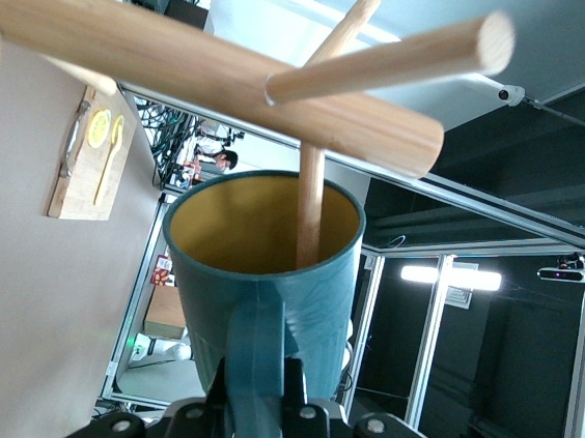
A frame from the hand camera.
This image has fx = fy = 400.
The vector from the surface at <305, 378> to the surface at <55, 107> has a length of 51 cm.
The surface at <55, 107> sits 51 cm from the camera.
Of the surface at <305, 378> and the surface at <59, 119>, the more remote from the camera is the surface at <59, 119>.
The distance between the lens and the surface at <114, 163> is 80 cm.
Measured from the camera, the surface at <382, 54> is 9 cm away.
